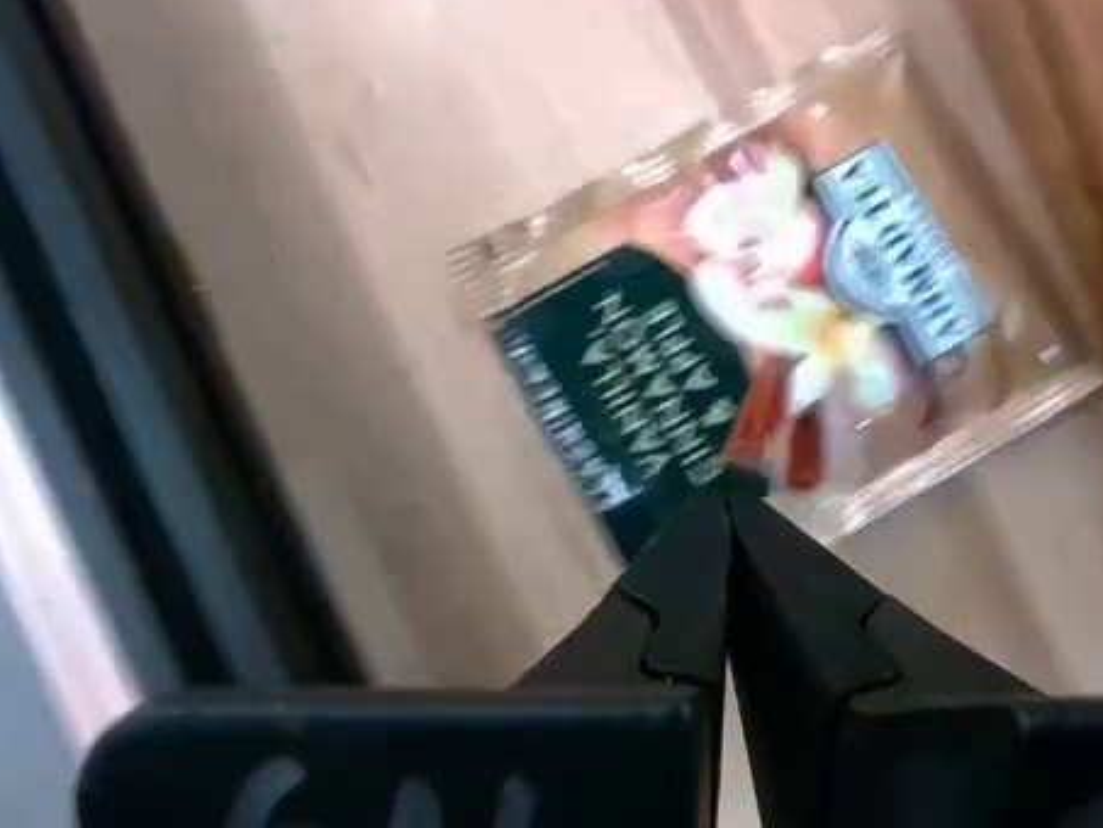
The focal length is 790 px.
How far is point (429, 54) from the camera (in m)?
0.126
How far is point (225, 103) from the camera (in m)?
0.125
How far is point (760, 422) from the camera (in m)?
0.119
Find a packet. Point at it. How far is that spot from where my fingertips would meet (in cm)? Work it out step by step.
Where the fingertips would meet: at (738, 534), depth ~ 11.0 cm
Packet: at (770, 312), depth ~ 12.1 cm
Ahead = object depth - fingertip depth = 12.1 - 11.0 = 1.1 cm
Right of the fingertips ~ 0.6 cm
Down from the fingertips ~ -3.2 cm
Distance = sqrt(ahead**2 + right**2 + down**2) = sqrt(1.1**2 + 0.6**2 + (-3.2)**2) = 3.4 cm
